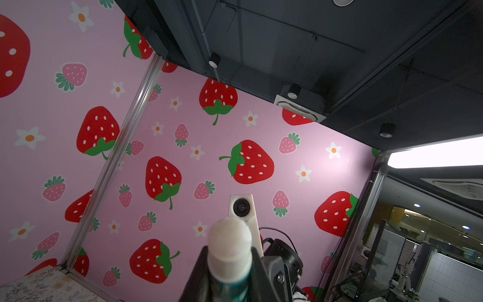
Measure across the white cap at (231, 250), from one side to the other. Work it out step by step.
Physical size ≈ 1.7 cm
Edges: (208, 250), (250, 250)
Size in pixels = 250 - 208 = 42 px
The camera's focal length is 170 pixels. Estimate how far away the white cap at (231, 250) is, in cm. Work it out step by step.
Depth = focal length · physical size / size in pixels = 170 · 1.7 / 42 = 6.9 cm
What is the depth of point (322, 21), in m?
2.11
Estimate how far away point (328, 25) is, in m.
2.11
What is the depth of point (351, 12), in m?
1.86
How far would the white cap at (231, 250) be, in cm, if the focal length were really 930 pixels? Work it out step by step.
Depth = focal length · physical size / size in pixels = 930 · 1.7 / 42 = 37.6 cm
